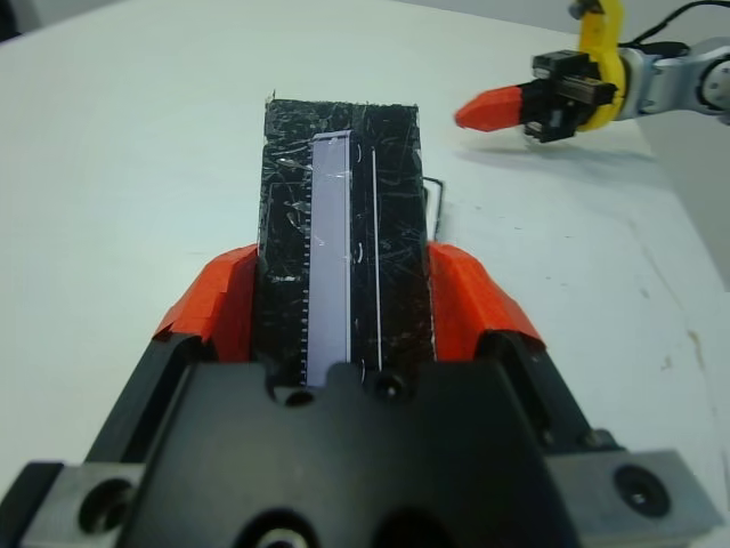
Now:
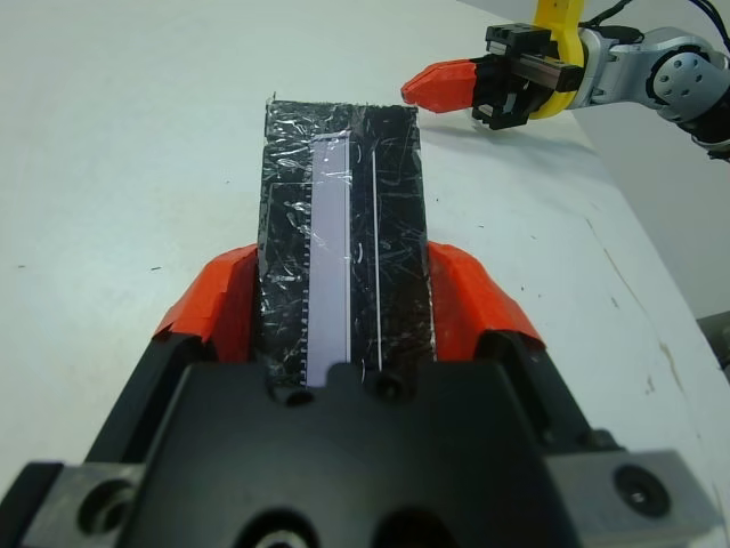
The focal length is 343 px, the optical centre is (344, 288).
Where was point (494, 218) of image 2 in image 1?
[531, 222]
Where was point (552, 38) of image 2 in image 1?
[592, 60]
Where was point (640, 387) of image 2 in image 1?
[655, 363]
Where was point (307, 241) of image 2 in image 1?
moved
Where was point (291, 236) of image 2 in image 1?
moved
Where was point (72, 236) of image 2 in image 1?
[217, 235]
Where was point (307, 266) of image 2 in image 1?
moved
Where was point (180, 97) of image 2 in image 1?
hidden
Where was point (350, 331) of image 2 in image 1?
moved
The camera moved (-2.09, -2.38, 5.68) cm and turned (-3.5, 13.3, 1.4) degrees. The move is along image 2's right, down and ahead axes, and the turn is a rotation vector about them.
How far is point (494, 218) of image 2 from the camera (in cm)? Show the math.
Match in image 1: (531, 222)
Lens distortion: small
With the camera's turn undone = (531, 222) rotated by (3.5, -13.3, -1.4) degrees = (438, 204)
Shift in x = 438 - 494 = -56 px
Pixels from centre = 438 - 344 = 94 px
Depth = (focal length * move right - pixels from centre * move ahead) / shift = (343 * (-2.09) - 94 * 5.68) / (-56) = (-716.87 - 533.92) / (-56) = -1250.79 / (-56) = 22.3 cm
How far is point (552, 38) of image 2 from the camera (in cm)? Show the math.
Match in image 1: (592, 60)
Lens distortion: small
With the camera's turn undone = (592, 60) rotated by (3.5, -13.3, -1.4) degrees = (489, 55)
Shift in x = 489 - 552 = -63 px
Pixels from centre = 489 - 344 = 145 px
Depth = (focal length * move right - pixels from centre * move ahead) / shift = (343 * (-2.09) - 145 * 5.68) / (-63) = (-716.87 - 823.6) / (-63) = -1540.47 / (-63) = 24.5 cm
